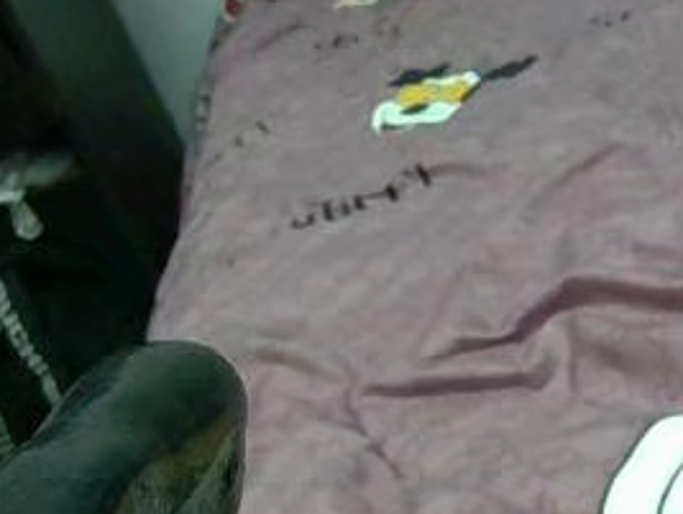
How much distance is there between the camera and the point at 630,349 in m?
0.407

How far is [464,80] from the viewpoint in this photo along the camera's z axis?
83.7cm

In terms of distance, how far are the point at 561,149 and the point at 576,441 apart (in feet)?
0.974

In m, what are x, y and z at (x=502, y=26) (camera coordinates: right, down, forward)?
(0.144, -0.203, 0.932)

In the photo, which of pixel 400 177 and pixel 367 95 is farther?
pixel 367 95

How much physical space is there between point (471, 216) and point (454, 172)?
0.260ft

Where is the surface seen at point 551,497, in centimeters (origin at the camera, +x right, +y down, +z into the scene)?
(7.2, 8.3, 35.0)

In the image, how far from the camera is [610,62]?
747 mm

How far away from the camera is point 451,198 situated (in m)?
0.635

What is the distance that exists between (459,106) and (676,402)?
44.9 cm

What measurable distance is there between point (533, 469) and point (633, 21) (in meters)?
0.535

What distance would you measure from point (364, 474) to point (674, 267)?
0.165m

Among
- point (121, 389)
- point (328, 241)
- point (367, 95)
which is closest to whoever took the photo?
point (121, 389)

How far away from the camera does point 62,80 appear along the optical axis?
1.174 meters

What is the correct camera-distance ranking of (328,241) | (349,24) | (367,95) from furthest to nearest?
(349,24), (367,95), (328,241)

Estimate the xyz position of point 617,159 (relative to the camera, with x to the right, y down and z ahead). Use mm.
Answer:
(158, -56, 589)

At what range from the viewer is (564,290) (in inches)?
18.46

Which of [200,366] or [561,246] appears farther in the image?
[561,246]

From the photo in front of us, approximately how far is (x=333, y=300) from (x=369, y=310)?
0.034 m

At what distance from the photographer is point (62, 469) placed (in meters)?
0.073

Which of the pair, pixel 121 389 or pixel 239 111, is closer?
pixel 121 389

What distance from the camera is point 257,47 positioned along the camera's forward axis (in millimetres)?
1194

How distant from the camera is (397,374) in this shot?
18.77 inches
